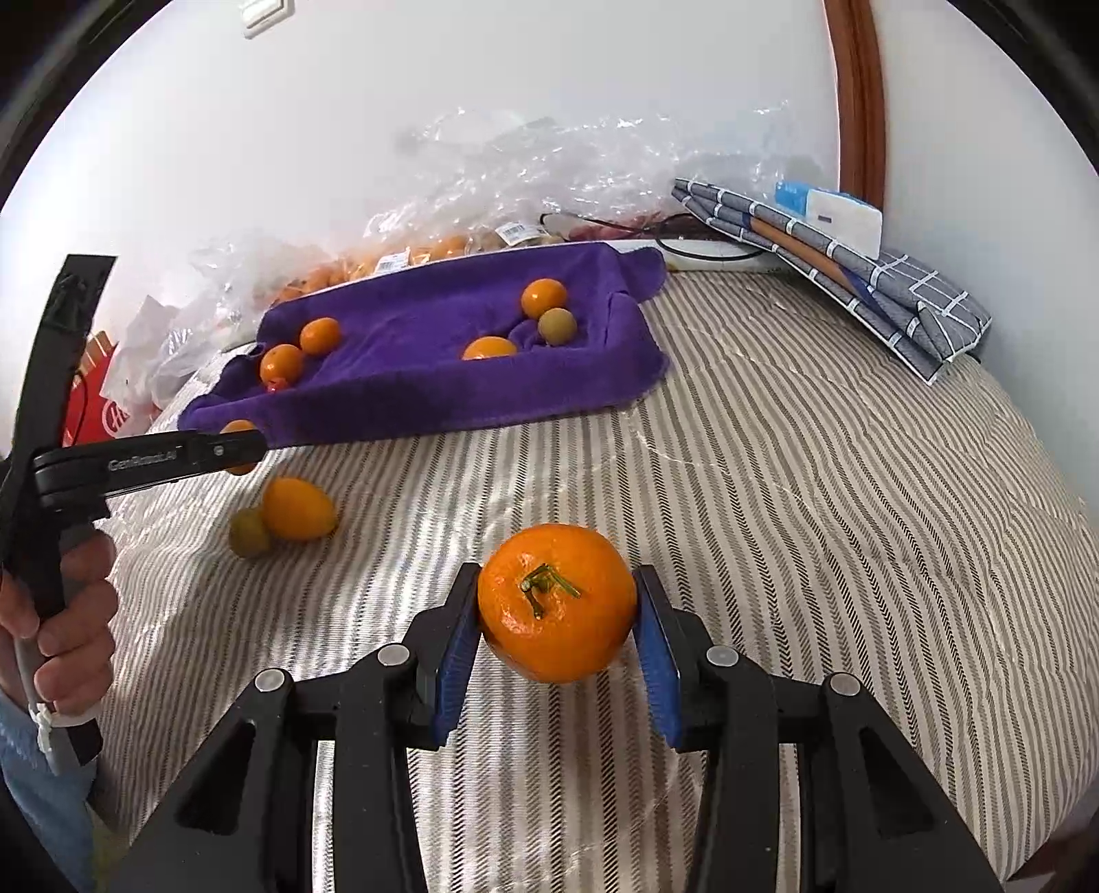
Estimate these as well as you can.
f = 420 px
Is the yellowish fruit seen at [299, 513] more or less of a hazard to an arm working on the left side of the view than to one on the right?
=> more
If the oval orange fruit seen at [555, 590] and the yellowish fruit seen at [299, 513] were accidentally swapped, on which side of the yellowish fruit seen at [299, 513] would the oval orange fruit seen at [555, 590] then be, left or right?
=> left
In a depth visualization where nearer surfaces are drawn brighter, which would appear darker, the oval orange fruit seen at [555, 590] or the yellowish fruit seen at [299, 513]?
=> the yellowish fruit
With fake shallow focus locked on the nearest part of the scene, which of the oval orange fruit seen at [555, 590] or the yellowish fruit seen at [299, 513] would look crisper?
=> the oval orange fruit
